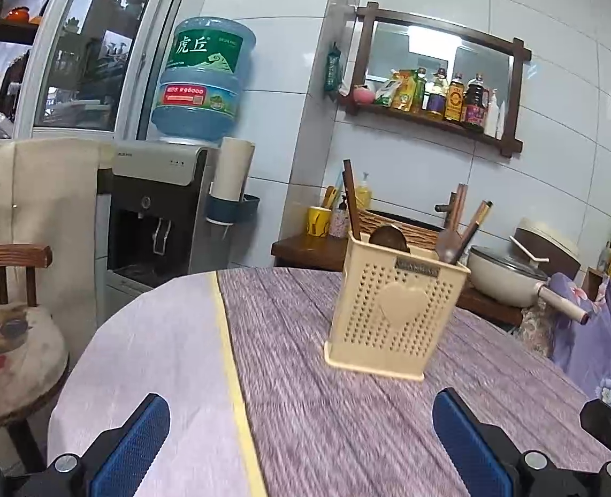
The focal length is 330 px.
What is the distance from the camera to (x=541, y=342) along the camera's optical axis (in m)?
0.765

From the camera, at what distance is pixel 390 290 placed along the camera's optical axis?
0.347m

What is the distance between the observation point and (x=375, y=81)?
4.132 ft

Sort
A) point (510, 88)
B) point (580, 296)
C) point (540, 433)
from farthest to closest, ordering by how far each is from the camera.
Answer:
point (510, 88) > point (580, 296) > point (540, 433)

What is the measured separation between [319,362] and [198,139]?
76.3 cm

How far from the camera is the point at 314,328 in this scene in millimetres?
467

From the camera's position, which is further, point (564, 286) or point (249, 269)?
point (564, 286)

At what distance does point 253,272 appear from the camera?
0.654m

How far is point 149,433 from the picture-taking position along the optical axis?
0.084m

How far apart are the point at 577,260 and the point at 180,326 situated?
50.64 inches

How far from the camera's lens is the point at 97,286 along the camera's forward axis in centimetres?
91.2

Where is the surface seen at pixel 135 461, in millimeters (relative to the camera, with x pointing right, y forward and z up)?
(-50, 71, -60)

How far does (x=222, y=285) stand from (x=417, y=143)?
3.438 feet

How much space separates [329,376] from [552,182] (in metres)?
1.342

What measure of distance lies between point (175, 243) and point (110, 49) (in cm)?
71.7

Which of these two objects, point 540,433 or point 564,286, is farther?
point 564,286

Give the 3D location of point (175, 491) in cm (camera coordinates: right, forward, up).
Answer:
(-8.9, 16.4, -16.1)

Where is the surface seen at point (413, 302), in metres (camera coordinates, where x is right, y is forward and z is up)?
(0.121, 0.349, -0.058)

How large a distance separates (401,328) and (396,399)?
0.082 meters

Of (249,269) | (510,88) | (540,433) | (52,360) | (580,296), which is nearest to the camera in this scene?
(540,433)

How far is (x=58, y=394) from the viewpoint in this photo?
36.6cm

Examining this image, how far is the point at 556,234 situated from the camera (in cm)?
96.2

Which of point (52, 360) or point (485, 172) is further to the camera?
point (485, 172)
